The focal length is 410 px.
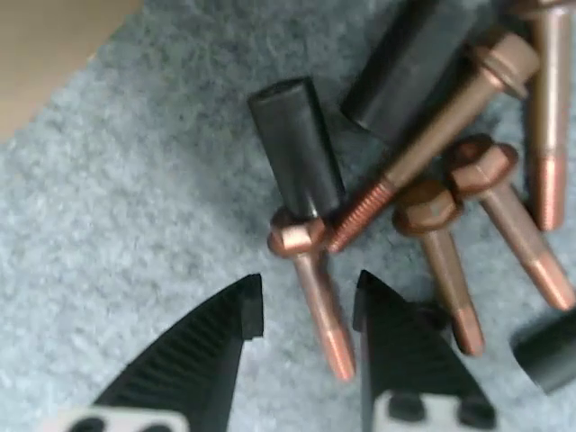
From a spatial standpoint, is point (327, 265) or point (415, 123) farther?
point (327, 265)

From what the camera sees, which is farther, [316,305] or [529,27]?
[316,305]

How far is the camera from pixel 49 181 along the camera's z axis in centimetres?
12.3

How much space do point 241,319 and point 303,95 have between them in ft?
0.21

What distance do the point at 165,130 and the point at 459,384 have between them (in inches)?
3.84

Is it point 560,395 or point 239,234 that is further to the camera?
point 560,395

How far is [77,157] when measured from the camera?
0.12 m

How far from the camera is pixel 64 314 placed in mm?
144

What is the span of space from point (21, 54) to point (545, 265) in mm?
149

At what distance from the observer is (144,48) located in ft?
0.35

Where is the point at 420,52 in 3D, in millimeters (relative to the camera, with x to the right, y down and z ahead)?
(32, -38, 96)

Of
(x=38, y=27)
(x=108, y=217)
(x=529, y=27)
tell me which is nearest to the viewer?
(x=38, y=27)

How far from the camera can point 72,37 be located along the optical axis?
0.253 ft

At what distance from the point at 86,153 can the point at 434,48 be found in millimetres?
99

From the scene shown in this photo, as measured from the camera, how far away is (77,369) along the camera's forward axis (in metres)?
0.16

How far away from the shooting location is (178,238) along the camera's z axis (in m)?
0.13

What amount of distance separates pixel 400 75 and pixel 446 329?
93 millimetres

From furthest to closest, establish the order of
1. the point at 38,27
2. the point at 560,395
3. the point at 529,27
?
the point at 560,395 → the point at 529,27 → the point at 38,27

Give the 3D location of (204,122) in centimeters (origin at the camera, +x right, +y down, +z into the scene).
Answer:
(-2.4, -2.7, 11.7)

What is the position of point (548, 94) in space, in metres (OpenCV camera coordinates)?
(0.069, -0.032, 0.107)

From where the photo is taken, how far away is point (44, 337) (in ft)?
0.49

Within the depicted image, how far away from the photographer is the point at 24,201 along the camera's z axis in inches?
4.95

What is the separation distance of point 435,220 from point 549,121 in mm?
40
